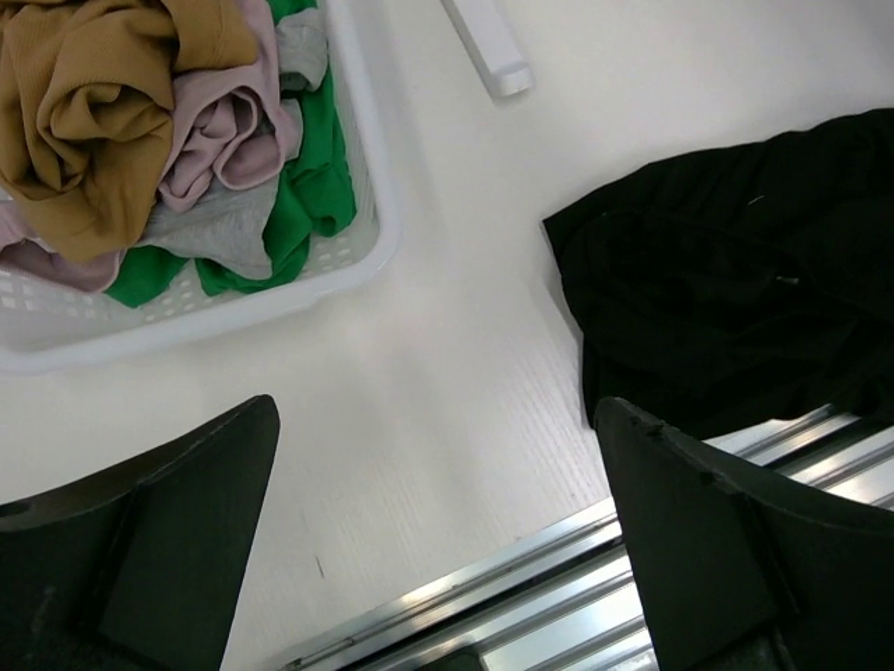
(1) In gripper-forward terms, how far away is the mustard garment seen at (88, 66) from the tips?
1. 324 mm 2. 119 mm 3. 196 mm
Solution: 3
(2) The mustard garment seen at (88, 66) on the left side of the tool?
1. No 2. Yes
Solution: 2
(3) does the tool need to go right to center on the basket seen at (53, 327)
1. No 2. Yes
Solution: 1
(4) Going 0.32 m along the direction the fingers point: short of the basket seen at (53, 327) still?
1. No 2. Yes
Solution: 1
